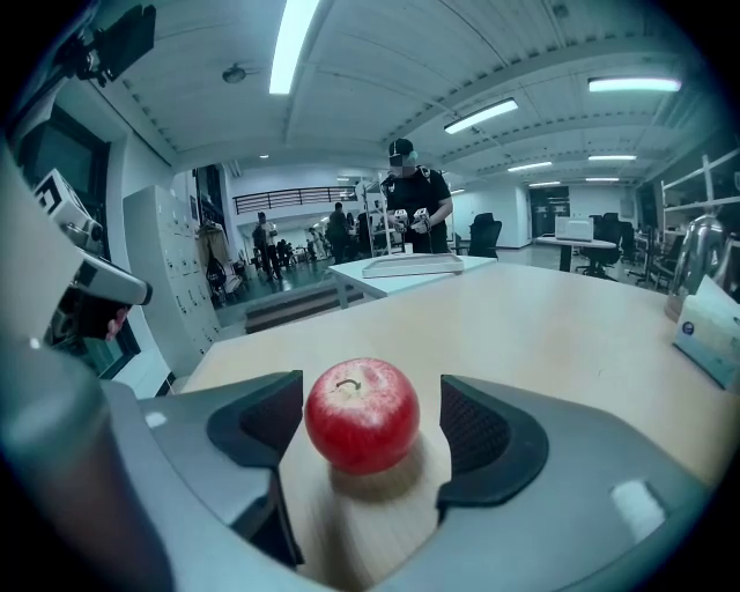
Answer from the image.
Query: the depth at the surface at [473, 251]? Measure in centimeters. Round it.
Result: 231 cm
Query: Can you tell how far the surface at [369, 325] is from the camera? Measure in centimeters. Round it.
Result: 32 cm
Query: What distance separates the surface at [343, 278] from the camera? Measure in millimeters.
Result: 855 mm
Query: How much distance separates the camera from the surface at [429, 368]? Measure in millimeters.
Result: 194 mm
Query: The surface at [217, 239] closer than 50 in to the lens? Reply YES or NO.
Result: NO
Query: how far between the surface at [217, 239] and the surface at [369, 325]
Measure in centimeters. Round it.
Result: 359 cm
